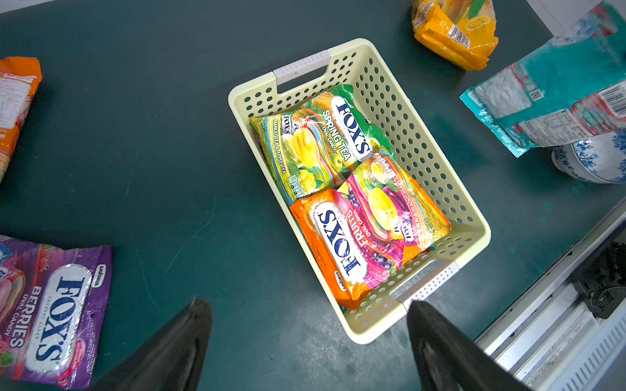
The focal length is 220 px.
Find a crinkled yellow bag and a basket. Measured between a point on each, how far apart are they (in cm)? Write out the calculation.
Crinkled yellow bag: at (453, 25), depth ≈ 36.1 cm
Basket: at (355, 65), depth ≈ 32.2 cm
Difference across the image ≈ 19.0 cm
Depth difference = 36.1 - 32.2 = 3.9 cm
Total distance = sqrt(difference across the image^2 + depth difference^2) = sqrt(19.0^2 + 3.9^2) = 19.4 cm
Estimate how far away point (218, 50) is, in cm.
34.9
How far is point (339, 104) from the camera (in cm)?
31.3
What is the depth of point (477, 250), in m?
0.254
